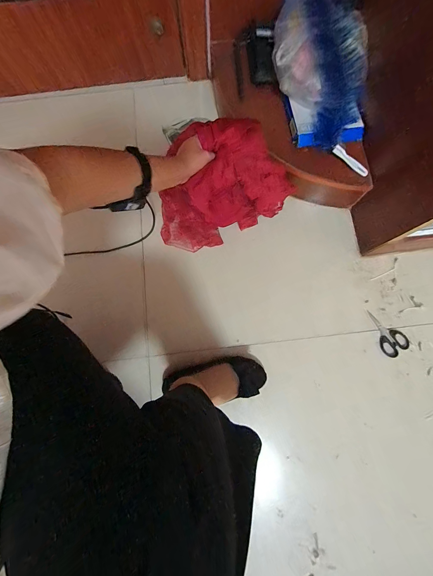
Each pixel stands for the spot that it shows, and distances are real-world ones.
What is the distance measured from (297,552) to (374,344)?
481 mm

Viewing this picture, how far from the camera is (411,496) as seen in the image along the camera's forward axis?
62.2cm

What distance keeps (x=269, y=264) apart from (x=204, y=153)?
316mm

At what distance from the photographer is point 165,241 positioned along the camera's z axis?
666 mm

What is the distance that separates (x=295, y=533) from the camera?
0.577 metres

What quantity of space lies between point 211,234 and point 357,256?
391mm

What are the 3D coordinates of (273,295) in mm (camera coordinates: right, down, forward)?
(148, 17, 659)

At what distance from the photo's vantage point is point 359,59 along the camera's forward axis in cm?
49.6

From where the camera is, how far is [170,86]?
0.736m

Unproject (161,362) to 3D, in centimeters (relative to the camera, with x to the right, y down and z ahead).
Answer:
(-13.5, 18.1, 63.1)

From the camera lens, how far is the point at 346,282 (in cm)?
66.0

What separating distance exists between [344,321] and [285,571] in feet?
1.828

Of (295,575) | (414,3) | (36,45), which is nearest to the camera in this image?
(414,3)

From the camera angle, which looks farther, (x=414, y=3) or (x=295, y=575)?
(x=295, y=575)

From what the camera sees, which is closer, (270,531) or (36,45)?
(270,531)

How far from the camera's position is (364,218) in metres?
0.661

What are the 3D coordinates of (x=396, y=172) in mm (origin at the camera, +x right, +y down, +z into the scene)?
(434, -283, 599)

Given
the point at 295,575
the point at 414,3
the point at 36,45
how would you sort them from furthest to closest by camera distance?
the point at 36,45 > the point at 295,575 > the point at 414,3

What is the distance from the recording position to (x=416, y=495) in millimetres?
621

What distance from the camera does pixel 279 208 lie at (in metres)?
0.636

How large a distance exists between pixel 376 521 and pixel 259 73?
1.083 meters

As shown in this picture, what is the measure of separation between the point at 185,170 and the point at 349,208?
468 mm

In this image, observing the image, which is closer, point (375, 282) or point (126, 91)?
point (375, 282)
